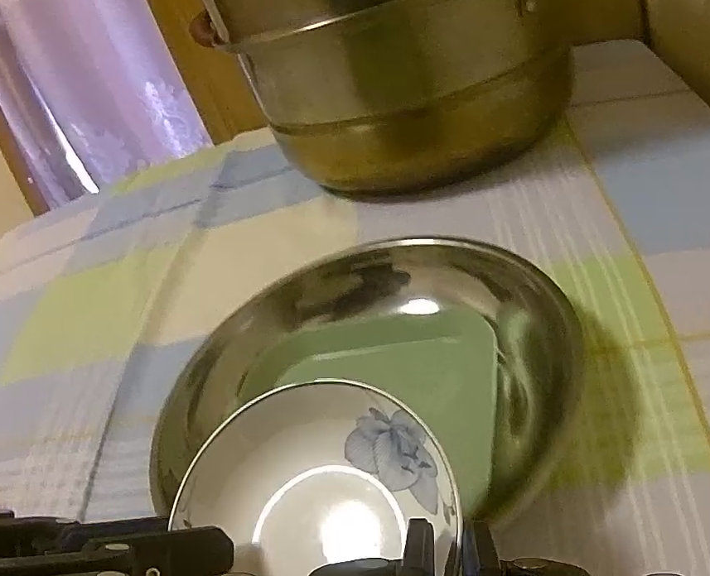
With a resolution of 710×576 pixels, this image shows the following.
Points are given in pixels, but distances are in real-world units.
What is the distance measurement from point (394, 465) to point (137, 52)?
1.621 meters

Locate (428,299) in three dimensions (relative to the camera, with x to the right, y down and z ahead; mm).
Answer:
(40, 6, 333)

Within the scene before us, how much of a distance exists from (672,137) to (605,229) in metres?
0.132

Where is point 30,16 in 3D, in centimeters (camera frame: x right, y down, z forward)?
(-91.1, -77.6, 142.8)

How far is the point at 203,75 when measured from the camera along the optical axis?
2.219ft

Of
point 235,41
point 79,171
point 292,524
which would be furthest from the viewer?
point 79,171

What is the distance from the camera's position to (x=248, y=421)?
19.2 centimetres

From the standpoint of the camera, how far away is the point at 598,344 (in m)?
0.294

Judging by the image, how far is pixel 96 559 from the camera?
0.452ft

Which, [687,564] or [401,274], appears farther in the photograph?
[401,274]

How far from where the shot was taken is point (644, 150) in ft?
1.373

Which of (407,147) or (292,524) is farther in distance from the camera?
(407,147)

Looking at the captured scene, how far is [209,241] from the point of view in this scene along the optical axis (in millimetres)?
533

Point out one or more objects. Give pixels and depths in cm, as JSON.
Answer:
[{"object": "green square plate", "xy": [413, 361], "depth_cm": 32.3}, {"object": "tall steel steamer pot", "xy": [398, 22], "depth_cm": 37.4}, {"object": "blue flower", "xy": [388, 449], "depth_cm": 17.5}, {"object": "round steel dish", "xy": [413, 287], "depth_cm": 33.9}]

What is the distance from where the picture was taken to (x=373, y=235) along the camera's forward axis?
443mm

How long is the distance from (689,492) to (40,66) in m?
1.820

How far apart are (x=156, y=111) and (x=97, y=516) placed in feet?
4.864

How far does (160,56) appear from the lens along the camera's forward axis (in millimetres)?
1520
